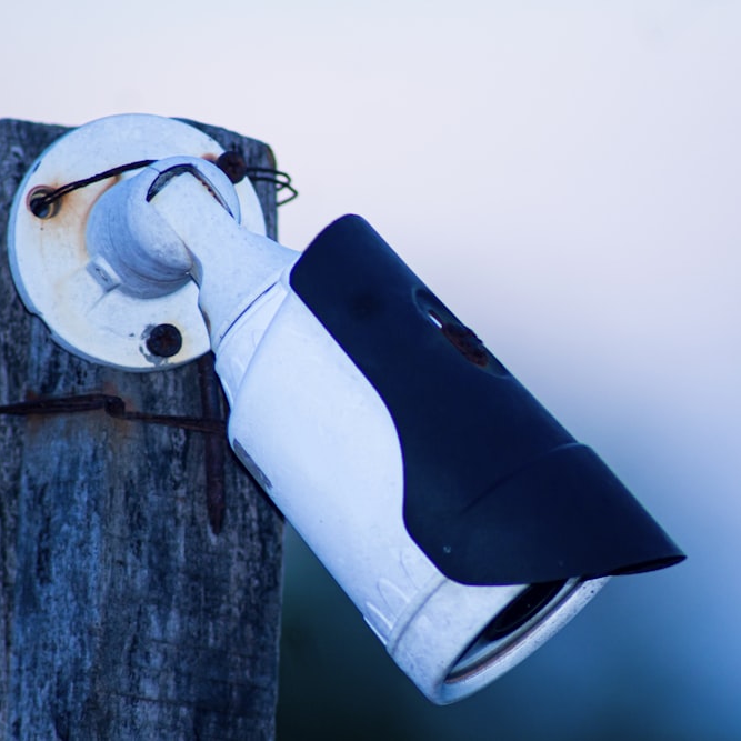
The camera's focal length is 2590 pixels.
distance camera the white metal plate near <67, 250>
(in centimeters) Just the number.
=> 74.8
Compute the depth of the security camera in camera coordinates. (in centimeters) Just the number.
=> 65.9
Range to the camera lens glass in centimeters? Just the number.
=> 66.4
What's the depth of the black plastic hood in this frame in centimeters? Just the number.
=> 64.6
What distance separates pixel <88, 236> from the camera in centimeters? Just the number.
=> 74.8
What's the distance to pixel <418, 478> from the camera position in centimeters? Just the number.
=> 64.4
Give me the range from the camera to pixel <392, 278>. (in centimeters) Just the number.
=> 67.7
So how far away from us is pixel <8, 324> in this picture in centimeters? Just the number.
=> 74.3
